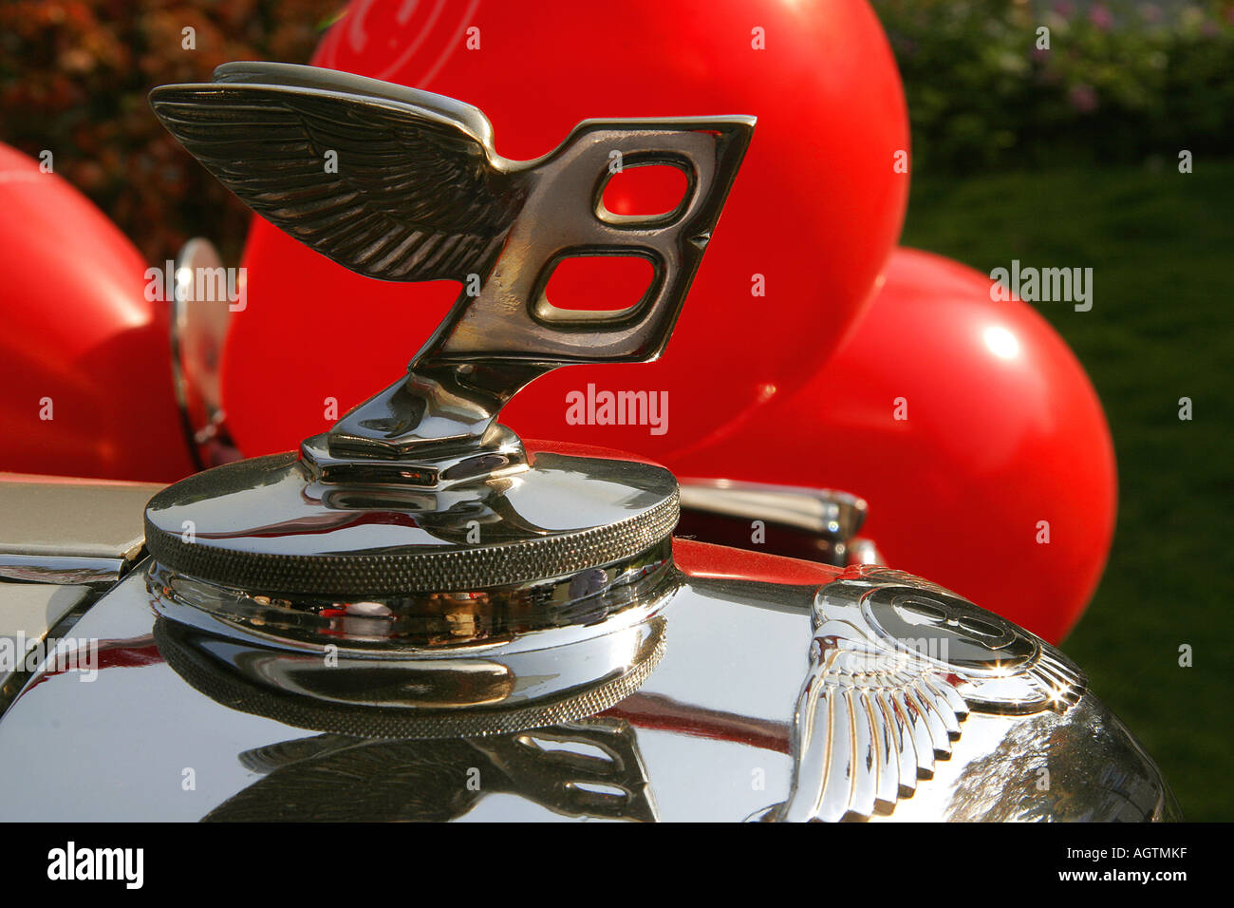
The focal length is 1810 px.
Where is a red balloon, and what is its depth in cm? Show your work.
Position in the image: (953, 443)
Opposite edges: (827, 365), (1109, 546)
Size in the image = √((1109 − 827)² + (546 − 365)²) = 335 px
Physical size ≈ 17.0 cm
Distance = focal length × physical size / size in the image = 1810 × 17.0 / 335 = 91.9 cm
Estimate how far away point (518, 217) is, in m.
0.472
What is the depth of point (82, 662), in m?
0.463
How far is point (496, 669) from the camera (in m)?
0.462
